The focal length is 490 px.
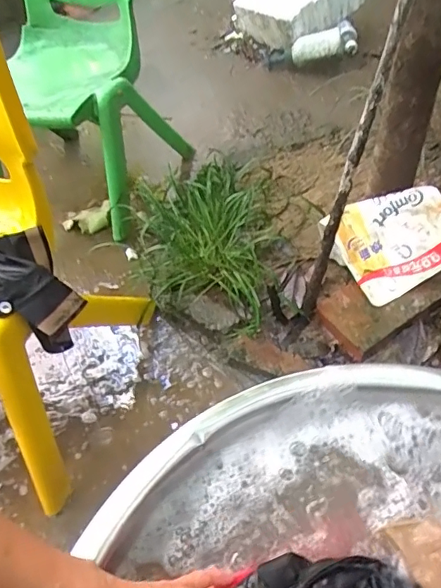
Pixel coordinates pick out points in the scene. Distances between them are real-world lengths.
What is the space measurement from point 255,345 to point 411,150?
0.375 metres

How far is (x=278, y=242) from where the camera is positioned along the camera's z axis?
2.749 ft

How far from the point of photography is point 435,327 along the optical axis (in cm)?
72.8

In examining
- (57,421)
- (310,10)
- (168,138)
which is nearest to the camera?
(57,421)

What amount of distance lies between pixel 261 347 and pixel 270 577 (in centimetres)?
34.1

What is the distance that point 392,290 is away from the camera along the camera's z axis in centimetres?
74.1

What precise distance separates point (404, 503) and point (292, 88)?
1.158m

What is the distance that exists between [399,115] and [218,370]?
455 mm

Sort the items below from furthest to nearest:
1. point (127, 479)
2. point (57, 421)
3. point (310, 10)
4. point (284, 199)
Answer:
point (310, 10) → point (284, 199) → point (57, 421) → point (127, 479)

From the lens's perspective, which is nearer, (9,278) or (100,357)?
(9,278)

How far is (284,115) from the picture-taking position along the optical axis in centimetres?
119.6

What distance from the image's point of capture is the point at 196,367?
756mm

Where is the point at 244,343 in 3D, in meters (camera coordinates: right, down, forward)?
(0.037, 0.076, 0.737)

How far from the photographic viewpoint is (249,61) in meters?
1.491

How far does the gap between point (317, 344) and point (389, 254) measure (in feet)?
0.589

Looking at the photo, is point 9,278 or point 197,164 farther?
point 197,164

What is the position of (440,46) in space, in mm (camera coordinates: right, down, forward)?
(282, -316, 632)

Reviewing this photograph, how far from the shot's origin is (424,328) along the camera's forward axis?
2.369ft

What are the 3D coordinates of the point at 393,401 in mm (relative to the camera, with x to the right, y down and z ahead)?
(193, 120, 541)

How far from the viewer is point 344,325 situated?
0.731m

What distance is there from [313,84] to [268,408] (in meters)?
1.087

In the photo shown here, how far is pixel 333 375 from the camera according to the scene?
54.0 centimetres

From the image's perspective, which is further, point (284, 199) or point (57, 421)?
point (284, 199)
